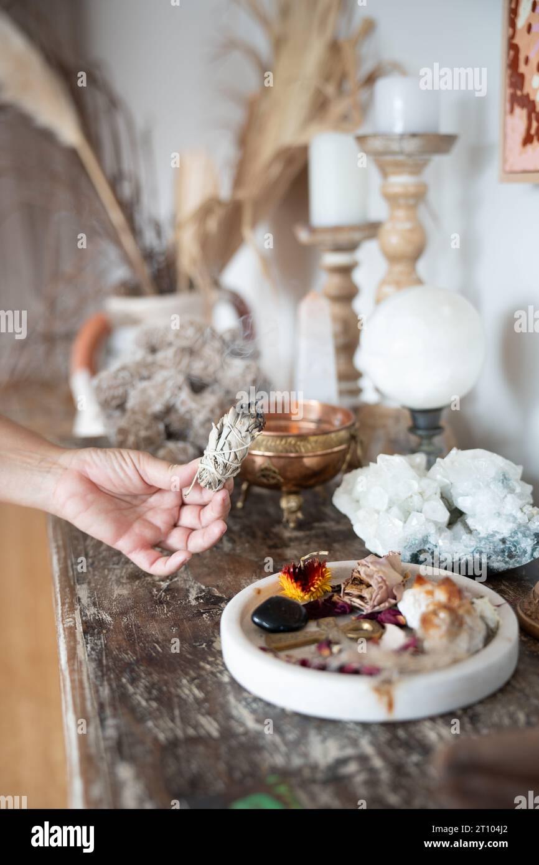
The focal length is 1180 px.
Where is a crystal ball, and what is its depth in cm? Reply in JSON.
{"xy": [424, 347], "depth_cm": 115.4}
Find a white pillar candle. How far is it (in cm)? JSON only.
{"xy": [336, 181], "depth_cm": 147.2}
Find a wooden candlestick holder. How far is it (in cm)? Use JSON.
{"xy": [341, 293], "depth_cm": 147.9}
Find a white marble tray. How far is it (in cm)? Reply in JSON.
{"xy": [363, 687], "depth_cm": 87.1}
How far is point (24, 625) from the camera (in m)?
1.884
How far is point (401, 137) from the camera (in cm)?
125.0
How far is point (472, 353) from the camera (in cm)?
117.1
